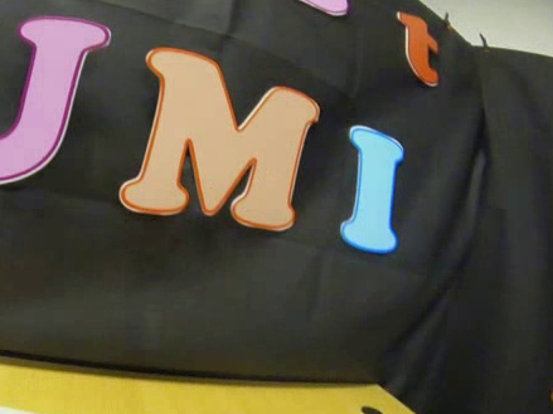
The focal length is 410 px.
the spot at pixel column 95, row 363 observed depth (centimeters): 55
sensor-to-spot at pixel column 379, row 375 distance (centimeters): 84
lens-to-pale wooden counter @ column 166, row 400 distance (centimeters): 53
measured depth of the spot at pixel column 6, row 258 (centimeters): 47
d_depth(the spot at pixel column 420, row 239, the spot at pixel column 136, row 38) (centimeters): 30
